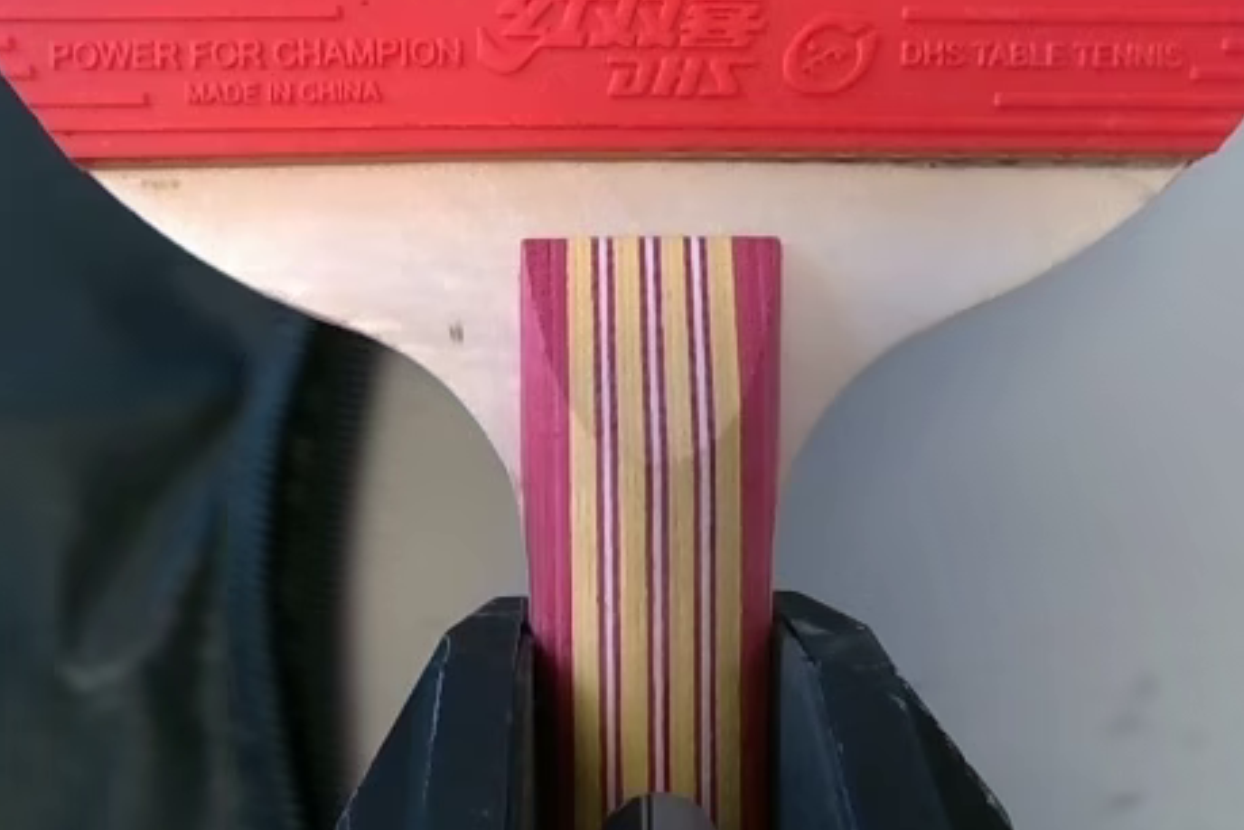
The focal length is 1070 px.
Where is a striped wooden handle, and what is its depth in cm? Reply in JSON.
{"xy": [649, 337], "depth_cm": 10.1}
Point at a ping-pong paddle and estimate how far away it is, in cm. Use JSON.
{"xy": [884, 115], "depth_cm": 10.2}
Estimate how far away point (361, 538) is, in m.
0.162
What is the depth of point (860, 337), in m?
0.108
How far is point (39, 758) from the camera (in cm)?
15.5
